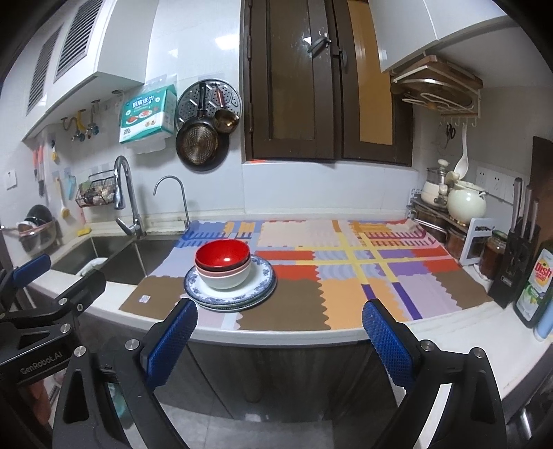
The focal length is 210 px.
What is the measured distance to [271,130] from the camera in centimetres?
76.0

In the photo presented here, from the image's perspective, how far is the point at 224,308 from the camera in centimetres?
39.1

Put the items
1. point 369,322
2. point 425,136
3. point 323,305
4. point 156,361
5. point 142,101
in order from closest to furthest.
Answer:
point 156,361 < point 369,322 < point 323,305 < point 142,101 < point 425,136

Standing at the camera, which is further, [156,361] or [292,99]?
[292,99]

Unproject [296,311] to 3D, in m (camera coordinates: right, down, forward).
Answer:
(0.032, 0.145, 0.401)

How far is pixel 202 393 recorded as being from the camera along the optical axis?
517 millimetres

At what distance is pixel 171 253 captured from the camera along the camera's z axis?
63.3 centimetres

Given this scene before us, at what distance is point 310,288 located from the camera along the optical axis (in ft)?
1.535

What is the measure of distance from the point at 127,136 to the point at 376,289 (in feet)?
3.138

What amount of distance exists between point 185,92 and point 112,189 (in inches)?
22.11

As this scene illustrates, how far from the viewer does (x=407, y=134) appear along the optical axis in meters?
0.741

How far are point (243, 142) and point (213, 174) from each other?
16.7cm

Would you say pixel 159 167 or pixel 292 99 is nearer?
pixel 292 99

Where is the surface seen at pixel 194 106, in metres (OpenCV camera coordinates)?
(-0.324, -0.501, 0.652)

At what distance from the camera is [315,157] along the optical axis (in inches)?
28.75

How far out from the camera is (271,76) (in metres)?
0.665

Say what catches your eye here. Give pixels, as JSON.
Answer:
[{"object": "cream teapot", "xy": [466, 204]}, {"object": "black knife block", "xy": [518, 262]}]

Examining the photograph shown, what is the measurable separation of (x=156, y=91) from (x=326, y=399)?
47.86 inches
